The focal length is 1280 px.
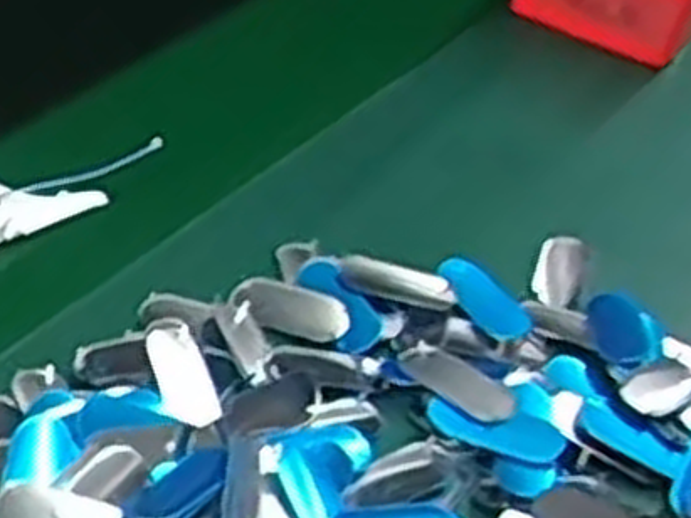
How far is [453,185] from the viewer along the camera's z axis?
763mm

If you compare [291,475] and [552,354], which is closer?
[291,475]

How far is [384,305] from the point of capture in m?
0.629

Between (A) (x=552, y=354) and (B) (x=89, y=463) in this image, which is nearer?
(B) (x=89, y=463)

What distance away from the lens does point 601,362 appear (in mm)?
622

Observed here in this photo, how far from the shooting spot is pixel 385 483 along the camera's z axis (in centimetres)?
55.6

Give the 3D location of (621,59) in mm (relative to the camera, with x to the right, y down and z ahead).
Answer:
(172, -127, 844)

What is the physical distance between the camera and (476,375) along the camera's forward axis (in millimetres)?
593

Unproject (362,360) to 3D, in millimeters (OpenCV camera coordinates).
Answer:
(7, 47, 604)

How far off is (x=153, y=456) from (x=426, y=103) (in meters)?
0.321

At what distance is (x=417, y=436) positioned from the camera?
0.590 m

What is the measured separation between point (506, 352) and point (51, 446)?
0.231 meters

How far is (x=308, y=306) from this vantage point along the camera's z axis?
623 millimetres

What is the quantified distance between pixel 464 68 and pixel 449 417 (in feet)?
0.968

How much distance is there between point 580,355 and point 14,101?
1681 millimetres

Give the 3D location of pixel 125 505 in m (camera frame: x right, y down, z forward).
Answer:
(-0.087, 0.097, 0.500)

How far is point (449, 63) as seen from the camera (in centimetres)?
80.1

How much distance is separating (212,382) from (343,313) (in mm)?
79

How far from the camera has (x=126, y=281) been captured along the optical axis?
2.012ft

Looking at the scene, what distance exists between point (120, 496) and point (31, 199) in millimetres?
215
